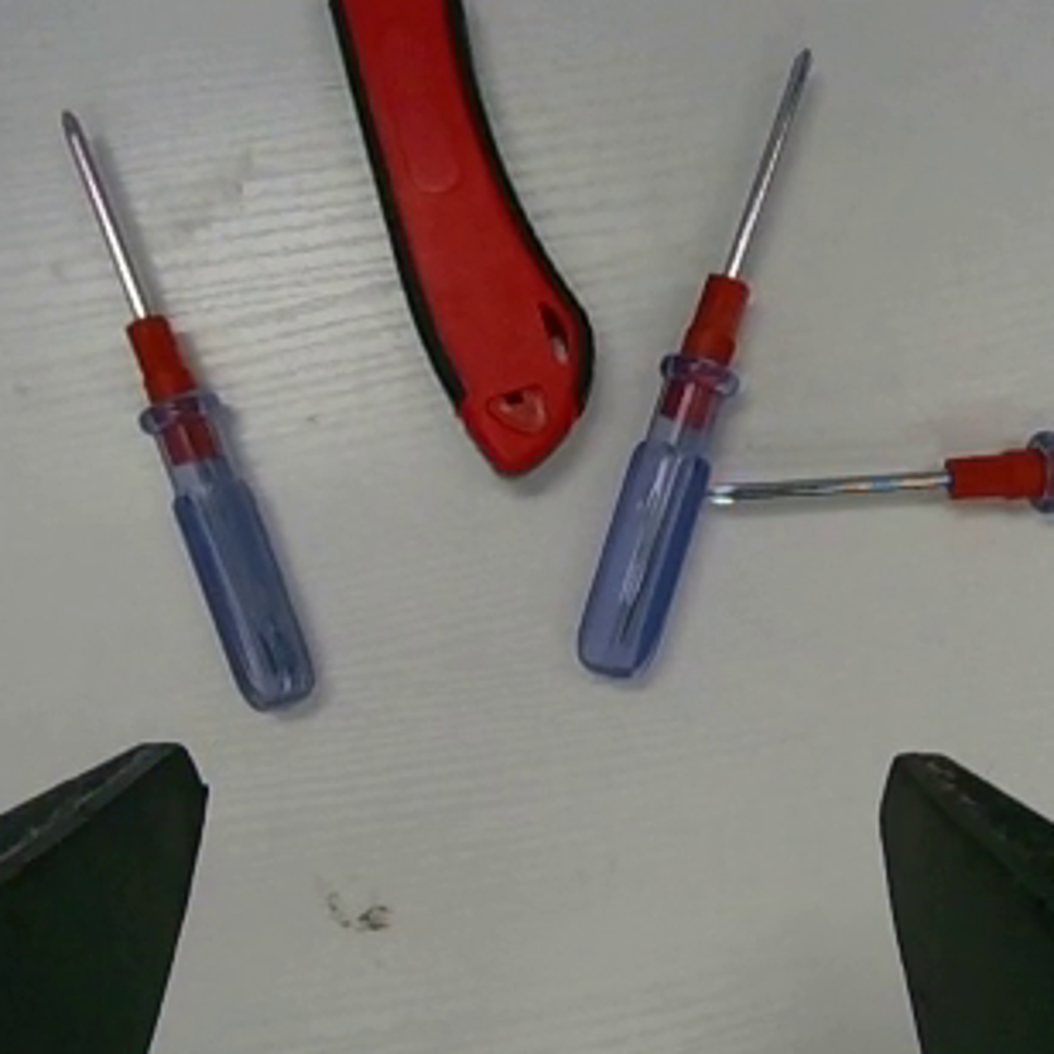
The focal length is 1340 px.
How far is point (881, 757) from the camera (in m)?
0.344
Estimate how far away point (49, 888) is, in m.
0.110
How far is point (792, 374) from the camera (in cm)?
34.1
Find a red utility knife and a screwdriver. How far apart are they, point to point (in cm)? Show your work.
Red utility knife: at (504, 330), depth ≈ 32.1 cm
Screwdriver: at (213, 504), depth ≈ 33.0 cm
Difference across the image ≈ 8.3 cm
Depth difference = 33.0 - 32.1 = 0.9 cm
Straight-line distance = √(difference across the image² + depth difference²) = √(8.3² + 0.9²) = 8.3 cm
